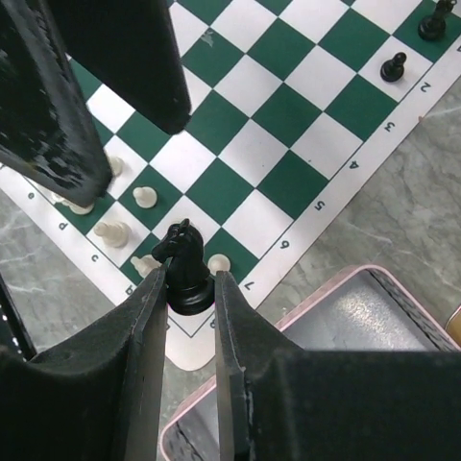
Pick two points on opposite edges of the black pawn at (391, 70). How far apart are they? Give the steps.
True size ≈ 2.2 cm
Edge pixels: (383, 79), (406, 56)
Size in pixels = √((406 - 383)² + (79 - 56)²) = 33 px
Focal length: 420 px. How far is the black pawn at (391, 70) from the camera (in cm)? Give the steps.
Distance = focal length × true size / size in pixels = 420 × 2.2 / 33 = 28.0 cm
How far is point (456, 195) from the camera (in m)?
0.28
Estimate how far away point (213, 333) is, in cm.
8.8
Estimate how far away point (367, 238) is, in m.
0.29
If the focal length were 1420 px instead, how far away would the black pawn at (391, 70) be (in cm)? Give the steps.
Distance = focal length × true size / size in pixels = 1420 × 2.2 / 33 = 94.7 cm
